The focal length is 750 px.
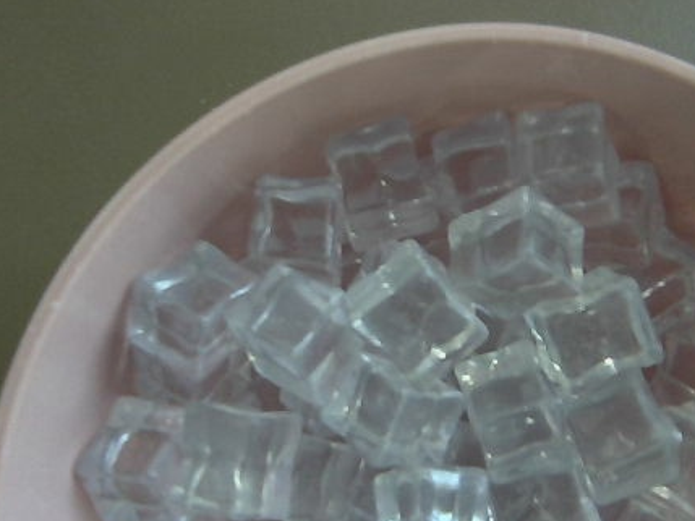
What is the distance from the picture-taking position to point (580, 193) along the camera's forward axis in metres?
0.171

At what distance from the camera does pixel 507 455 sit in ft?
0.574

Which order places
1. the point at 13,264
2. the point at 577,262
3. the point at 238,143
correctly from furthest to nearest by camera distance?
1. the point at 13,264
2. the point at 577,262
3. the point at 238,143

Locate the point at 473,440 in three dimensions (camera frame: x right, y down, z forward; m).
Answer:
(0.030, 0.043, 0.179)

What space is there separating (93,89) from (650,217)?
0.169 metres

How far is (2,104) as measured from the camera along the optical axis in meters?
0.234

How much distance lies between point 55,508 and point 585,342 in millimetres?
121

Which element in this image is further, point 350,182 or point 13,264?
point 13,264

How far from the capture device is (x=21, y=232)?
233 millimetres

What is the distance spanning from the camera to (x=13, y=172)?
233 mm

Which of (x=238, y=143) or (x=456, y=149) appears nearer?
(x=238, y=143)

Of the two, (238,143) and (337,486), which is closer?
(238,143)

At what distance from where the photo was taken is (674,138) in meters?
0.166

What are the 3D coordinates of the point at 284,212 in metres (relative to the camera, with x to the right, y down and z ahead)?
(-0.015, -0.011, 0.176)

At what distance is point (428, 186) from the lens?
0.178 metres

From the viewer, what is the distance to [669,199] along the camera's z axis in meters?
0.181

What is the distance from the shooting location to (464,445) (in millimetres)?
179

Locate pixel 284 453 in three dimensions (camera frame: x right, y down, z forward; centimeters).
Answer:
(-1.5, 4.6, 17.8)

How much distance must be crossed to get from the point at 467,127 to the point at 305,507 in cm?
9.9

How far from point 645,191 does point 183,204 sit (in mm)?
108

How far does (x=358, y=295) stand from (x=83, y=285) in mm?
61

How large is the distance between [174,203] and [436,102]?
6.2 centimetres

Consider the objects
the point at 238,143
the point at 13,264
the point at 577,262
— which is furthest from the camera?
the point at 13,264
